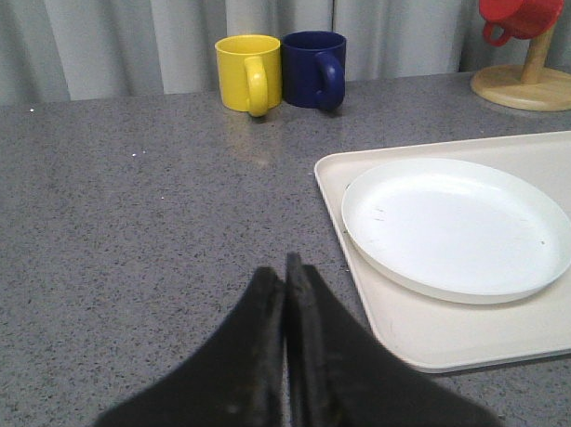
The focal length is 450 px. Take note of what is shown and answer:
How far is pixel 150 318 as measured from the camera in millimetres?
335

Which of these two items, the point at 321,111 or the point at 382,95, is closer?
the point at 321,111

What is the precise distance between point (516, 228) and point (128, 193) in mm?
367

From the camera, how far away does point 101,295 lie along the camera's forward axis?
355mm

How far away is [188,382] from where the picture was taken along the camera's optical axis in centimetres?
6.8

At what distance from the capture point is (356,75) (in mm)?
702

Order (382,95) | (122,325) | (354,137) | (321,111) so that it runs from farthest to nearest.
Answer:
1. (382,95)
2. (321,111)
3. (354,137)
4. (122,325)

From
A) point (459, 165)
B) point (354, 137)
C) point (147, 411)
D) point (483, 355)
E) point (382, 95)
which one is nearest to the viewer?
point (147, 411)

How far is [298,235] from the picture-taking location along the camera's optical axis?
40.4 cm

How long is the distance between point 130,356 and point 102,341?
2.7 centimetres

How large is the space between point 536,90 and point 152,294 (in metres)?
0.560

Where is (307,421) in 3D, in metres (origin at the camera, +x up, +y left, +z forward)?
(-0.036, -0.004, 0.081)

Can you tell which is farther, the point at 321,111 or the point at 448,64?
the point at 448,64

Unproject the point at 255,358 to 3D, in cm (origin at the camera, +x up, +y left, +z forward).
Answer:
(-2.4, 0.5, 7.6)

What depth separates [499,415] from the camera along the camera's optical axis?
0.271 m

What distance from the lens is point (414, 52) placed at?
685 millimetres

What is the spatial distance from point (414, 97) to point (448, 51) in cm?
11.2

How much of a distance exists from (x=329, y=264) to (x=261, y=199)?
4.40 inches

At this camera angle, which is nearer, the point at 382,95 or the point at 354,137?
the point at 354,137

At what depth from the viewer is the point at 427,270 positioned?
0.362 m

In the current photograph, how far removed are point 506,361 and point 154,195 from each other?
13.27 inches

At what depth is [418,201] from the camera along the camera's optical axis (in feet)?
1.428

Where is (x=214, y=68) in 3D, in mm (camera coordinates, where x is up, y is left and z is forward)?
(220, 108, 683)
